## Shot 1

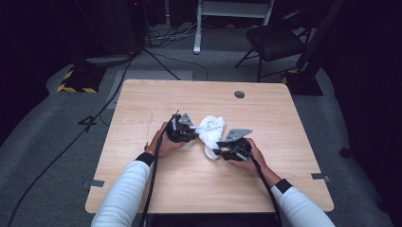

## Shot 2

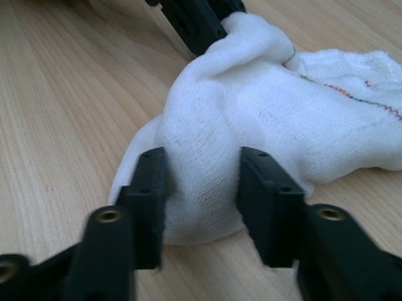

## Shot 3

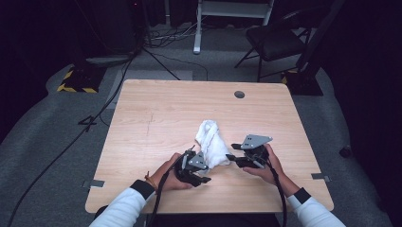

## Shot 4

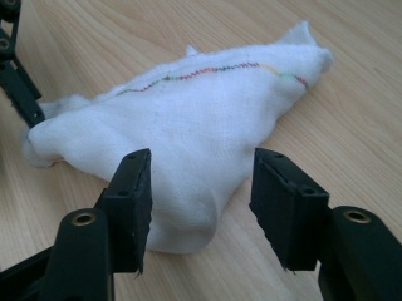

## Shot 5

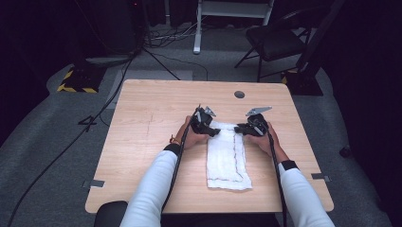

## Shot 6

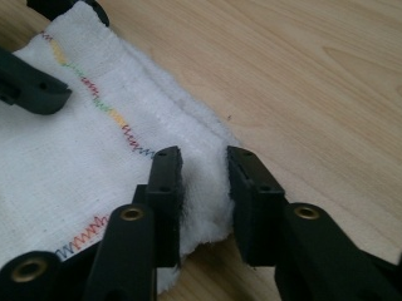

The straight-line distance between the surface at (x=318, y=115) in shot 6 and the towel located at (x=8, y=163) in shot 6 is 131 mm.
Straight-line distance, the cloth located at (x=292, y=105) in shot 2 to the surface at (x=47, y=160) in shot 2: 122 mm.
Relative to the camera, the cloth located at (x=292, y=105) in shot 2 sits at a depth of 112 mm.
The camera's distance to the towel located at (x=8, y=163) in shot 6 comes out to 94 mm.
